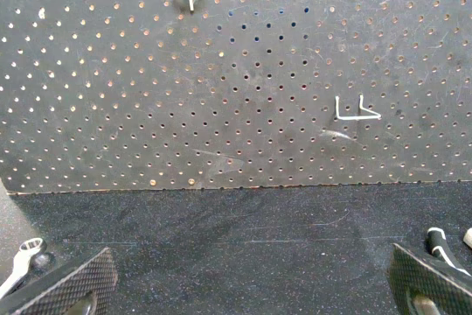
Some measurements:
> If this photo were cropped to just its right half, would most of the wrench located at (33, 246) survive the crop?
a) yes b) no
b
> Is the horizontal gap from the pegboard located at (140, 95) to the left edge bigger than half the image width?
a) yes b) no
b
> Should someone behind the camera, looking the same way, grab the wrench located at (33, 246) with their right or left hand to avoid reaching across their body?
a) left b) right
a
